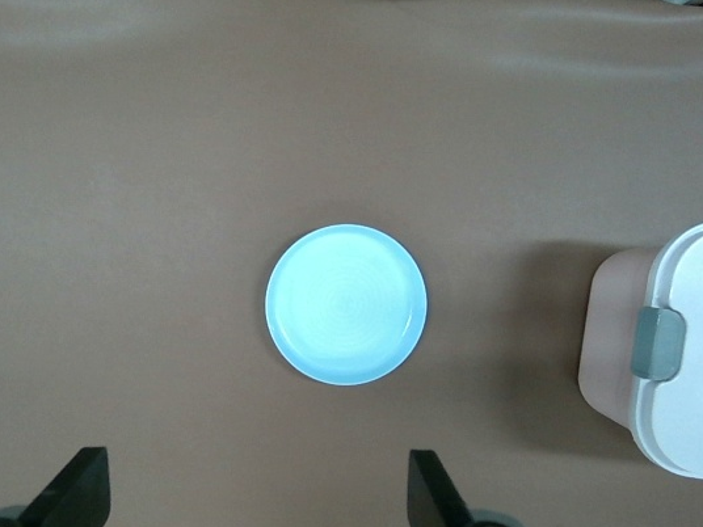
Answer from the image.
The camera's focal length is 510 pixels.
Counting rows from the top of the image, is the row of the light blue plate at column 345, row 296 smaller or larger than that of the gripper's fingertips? smaller
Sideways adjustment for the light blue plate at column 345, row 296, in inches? 2.9 inches to the right
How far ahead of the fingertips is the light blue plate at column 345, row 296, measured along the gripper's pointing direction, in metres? 0.439 metres
